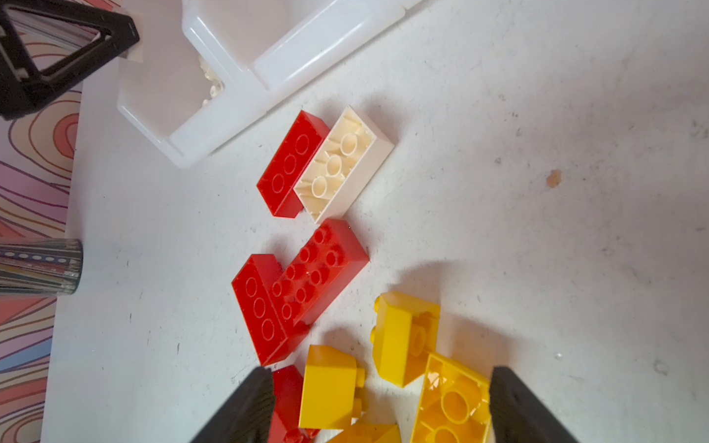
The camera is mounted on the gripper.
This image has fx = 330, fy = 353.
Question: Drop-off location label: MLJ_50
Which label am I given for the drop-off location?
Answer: MLJ_50

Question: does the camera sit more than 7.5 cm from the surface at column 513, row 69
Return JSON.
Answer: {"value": true}

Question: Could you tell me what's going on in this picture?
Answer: Red, yellow and cream toy building bricks are scattered on a pale, slightly stained surface near a white plastic container, with dark gripper fingers at the bottom edge.

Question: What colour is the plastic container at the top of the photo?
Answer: The container is white.

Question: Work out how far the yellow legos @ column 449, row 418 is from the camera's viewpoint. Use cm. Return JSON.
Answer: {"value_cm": 14.8}

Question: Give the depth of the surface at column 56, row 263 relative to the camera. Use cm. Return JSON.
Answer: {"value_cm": 53.7}

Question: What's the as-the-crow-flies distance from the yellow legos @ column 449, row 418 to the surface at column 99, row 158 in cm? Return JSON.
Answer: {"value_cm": 63.7}

